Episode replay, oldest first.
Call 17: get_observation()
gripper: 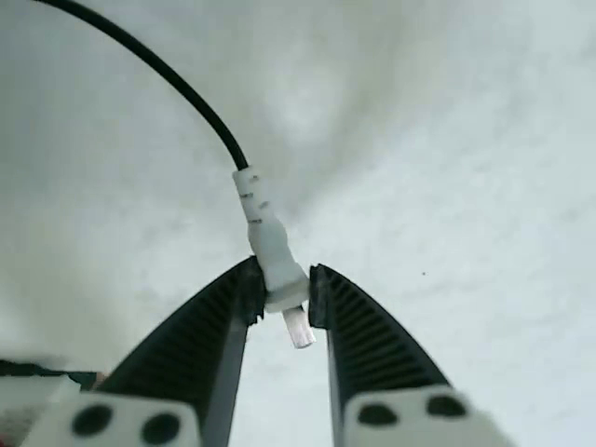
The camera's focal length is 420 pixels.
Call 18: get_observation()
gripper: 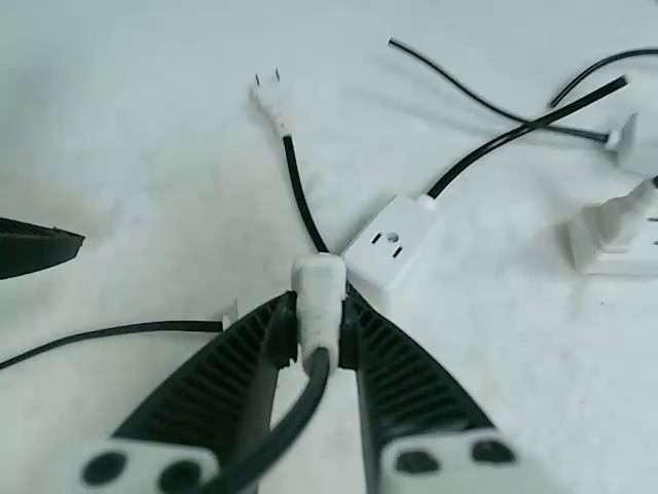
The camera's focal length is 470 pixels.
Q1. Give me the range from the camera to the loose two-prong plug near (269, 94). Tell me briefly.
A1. I'd say 30.5 centimetres.

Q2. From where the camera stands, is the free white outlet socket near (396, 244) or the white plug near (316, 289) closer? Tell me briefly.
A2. Looks like the white plug.

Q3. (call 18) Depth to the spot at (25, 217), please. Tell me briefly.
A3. 28.7 centimetres or so.

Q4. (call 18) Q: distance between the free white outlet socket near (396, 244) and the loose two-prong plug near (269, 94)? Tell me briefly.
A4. 14.1 centimetres

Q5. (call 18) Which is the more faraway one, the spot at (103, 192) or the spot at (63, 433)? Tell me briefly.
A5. I'd go with the spot at (103, 192).

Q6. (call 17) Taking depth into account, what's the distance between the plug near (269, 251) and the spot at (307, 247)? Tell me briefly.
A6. Looks like 3.1 centimetres.

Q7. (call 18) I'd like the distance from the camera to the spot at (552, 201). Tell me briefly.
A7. Its depth is about 25.1 centimetres.

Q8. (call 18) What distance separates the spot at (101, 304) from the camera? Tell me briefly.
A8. Roughly 25.2 centimetres.

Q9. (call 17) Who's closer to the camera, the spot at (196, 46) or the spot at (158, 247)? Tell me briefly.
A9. Looks like the spot at (196, 46).

